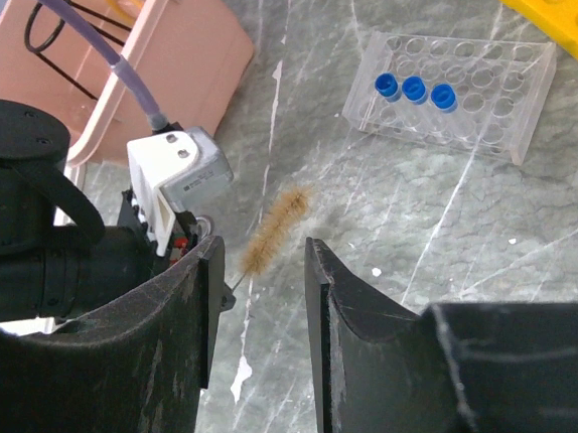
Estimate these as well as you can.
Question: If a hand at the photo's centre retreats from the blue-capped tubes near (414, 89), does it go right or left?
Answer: left

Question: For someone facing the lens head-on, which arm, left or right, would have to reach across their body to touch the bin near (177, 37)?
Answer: left

